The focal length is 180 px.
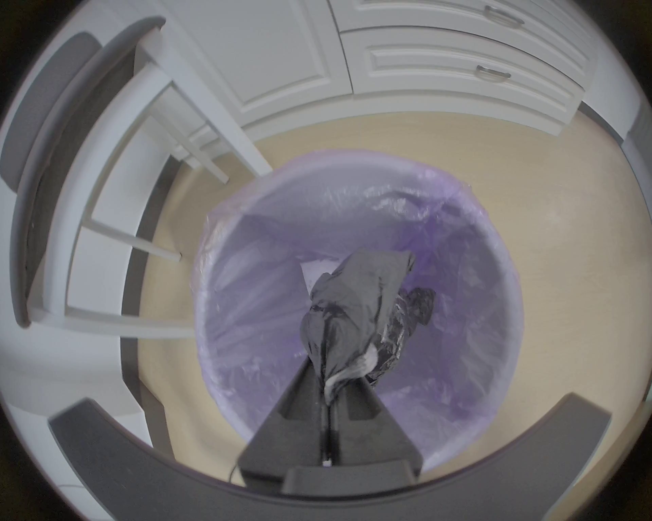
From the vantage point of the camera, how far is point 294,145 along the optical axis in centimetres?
49.6

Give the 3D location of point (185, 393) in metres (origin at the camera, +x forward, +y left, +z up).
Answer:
(0.387, 0.456, -0.432)

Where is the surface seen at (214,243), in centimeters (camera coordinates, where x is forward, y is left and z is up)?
(13.4, 9.4, 1.5)

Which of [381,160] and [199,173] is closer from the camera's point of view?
[381,160]

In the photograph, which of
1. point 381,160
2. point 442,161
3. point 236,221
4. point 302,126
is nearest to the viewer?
point 381,160

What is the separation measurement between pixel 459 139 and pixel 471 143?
33 mm

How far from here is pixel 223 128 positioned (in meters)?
0.171

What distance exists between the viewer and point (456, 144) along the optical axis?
0.342m

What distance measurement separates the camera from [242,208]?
0.444 feet

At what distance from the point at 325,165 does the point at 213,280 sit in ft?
0.428

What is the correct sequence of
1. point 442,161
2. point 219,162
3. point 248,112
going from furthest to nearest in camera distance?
point 219,162 > point 248,112 > point 442,161

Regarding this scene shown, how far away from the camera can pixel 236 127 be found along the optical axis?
7.19 inches

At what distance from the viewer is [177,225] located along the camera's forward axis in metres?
0.595

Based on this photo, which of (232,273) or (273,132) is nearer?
(232,273)

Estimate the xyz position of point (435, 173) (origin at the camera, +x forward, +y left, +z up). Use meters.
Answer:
(0.098, -0.073, 0.058)

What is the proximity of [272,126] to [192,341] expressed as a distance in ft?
2.466

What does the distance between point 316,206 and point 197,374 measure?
0.587 metres

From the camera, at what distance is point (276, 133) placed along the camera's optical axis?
21.23 inches

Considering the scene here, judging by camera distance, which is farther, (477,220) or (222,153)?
(222,153)

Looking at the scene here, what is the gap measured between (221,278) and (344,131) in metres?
0.536

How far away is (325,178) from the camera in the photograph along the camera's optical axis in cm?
12.4

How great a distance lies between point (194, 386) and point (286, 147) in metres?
0.811

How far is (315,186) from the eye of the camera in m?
0.129
